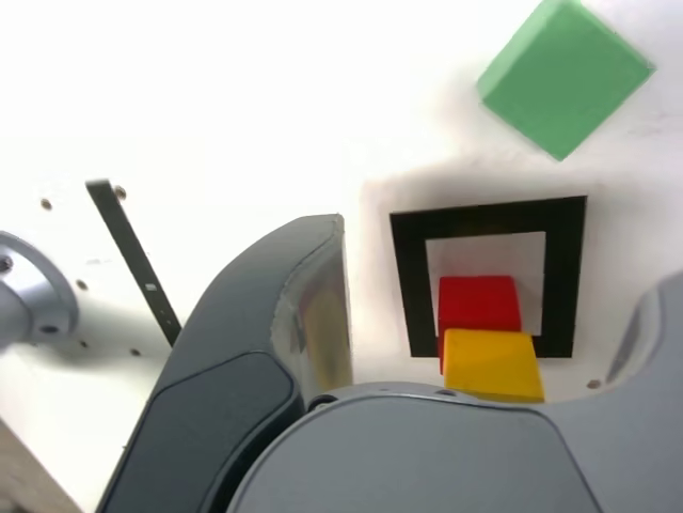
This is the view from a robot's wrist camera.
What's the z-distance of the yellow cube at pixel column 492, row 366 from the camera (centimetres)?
18.7
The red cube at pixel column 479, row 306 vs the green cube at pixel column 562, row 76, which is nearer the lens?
green cube
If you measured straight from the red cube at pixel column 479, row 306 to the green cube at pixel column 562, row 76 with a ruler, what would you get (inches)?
4.5
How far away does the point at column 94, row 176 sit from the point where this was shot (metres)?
0.260
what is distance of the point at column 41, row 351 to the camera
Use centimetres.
37.7
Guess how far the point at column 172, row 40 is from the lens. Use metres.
0.206
